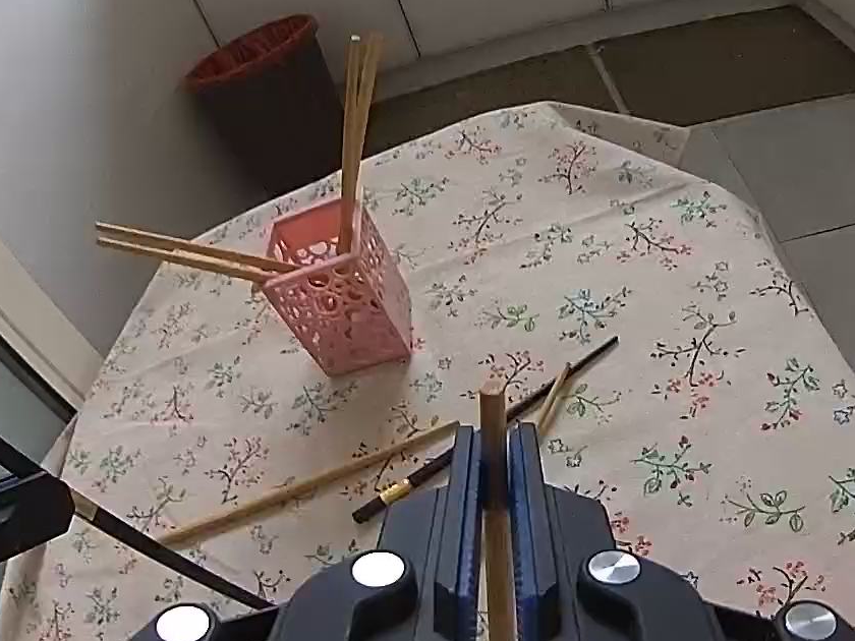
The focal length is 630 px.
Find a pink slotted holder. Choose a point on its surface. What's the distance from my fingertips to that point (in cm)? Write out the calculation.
Where the fingertips would meet: pixel (500, 468), depth ≈ 12.9 cm
Pink slotted holder: pixel (345, 307), depth ≈ 40.4 cm
Ahead = object depth - fingertip depth = 40.4 - 12.9 = 27.5 cm
Right of the fingertips ≈ -9.9 cm
Down from the fingertips ≈ -2.8 cm
Total distance = sqrt(ahead^2 + right^2 + down^2) = sqrt(27.5^2 + (-9.9)^2 + (-2.8)^2) = 29.4 cm
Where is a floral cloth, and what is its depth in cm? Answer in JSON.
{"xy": [736, 450], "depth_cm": 32.3}
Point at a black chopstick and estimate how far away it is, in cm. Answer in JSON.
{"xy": [431, 468], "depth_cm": 36.8}
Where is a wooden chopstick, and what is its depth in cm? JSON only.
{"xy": [249, 510], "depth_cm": 37.9}
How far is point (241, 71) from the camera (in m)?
0.928
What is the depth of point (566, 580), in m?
0.075
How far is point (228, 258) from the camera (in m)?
0.367
